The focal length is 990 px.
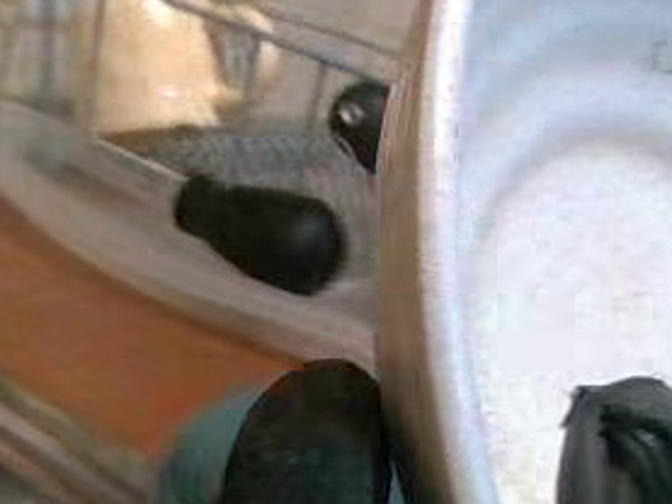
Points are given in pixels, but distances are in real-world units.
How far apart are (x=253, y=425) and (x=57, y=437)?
0.242 m

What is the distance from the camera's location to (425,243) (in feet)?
0.248

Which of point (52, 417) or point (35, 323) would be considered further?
point (35, 323)

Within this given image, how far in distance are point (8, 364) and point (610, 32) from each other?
263mm

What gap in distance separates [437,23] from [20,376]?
0.966 ft

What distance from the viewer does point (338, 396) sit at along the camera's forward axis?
8.5 cm

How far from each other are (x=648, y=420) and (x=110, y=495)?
0.230 metres

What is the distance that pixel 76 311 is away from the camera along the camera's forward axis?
1.338 feet

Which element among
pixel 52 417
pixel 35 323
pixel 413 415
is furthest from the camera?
pixel 35 323

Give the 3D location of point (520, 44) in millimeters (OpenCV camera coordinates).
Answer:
(25, -28, 136)

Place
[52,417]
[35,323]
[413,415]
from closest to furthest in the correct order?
[413,415], [52,417], [35,323]

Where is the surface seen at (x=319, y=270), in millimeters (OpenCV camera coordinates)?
(-7, 9, 433)

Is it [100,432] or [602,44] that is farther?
[100,432]

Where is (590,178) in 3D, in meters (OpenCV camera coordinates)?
(0.039, -0.011, 0.151)

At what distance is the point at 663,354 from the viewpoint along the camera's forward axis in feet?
0.503

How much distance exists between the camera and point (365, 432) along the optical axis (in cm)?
8.0

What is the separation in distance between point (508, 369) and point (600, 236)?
0.097ft

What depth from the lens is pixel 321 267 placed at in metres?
0.434

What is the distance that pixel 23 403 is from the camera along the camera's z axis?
1.052 ft

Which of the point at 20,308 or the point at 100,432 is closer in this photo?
the point at 100,432

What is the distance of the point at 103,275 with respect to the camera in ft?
1.489

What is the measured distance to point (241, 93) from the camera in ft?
1.764

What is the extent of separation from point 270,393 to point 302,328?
0.334 meters
